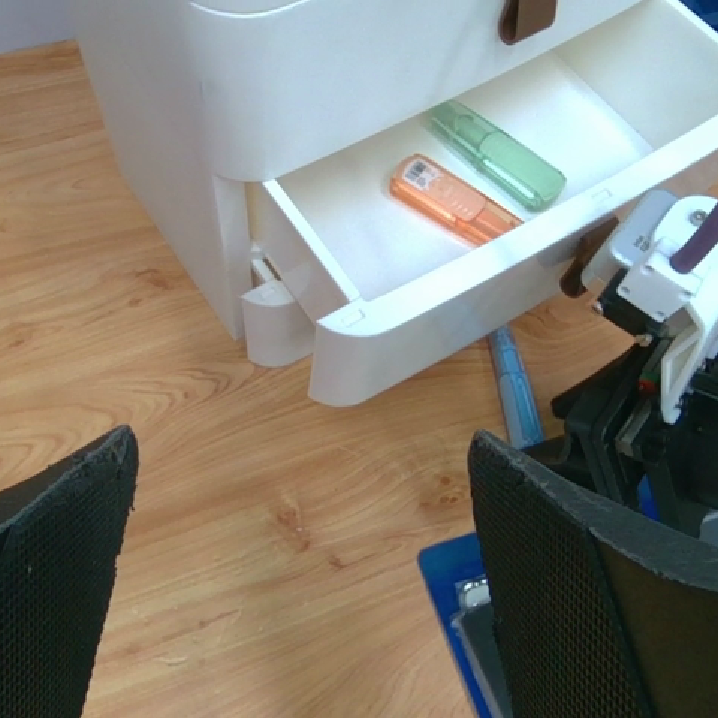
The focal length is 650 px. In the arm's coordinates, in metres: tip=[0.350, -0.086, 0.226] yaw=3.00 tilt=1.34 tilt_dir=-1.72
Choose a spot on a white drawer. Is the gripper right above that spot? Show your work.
White drawer: at (642, 103)
Going straight down, the gripper lands at: (298, 583)
Error right in the picture ≈ 0.190 m
Error up in the picture ≈ 0.241 m
Picture right, in the arm's axes = (cos(yaw), sin(yaw)) = (cos(3.00), sin(3.00)) = (-0.990, 0.141)
Picture up, in the arm's axes = (-sin(yaw), cos(yaw)) = (-0.141, -0.990)
Move = error right × picture right + error up × picture up = 0.190 × (-0.990, 0.141) + 0.241 × (-0.141, -0.990) = (-0.222, -0.212) m
Goal = tip + move = (0.350, -0.086) + (-0.222, -0.212) = (0.128, -0.298) m
Length of the move = √((-0.222)² + (-0.212)²) = 0.307 m
Lined up (within 0.02 m)? 0.307 ≥ 0.02, so no
